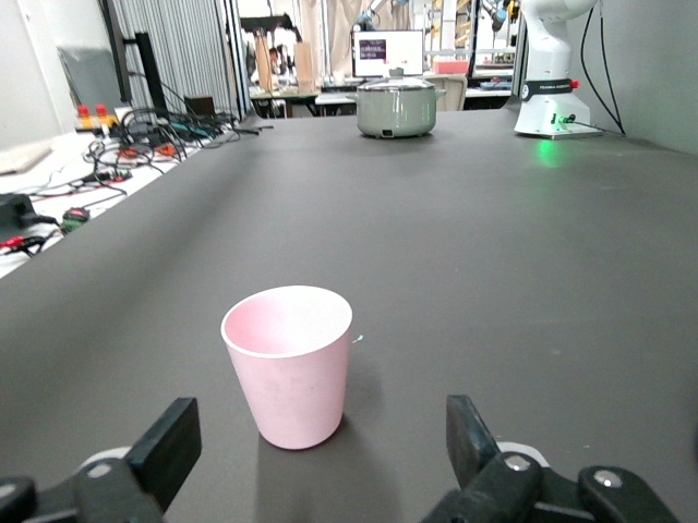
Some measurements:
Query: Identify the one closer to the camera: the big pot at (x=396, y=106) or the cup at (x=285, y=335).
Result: The cup.
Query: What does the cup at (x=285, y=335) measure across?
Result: 6.5 centimeters.
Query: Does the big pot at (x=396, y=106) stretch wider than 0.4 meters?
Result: No.
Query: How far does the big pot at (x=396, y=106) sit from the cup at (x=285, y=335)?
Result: 106.1 centimeters.
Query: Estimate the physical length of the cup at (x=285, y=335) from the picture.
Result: 10.1 centimeters.
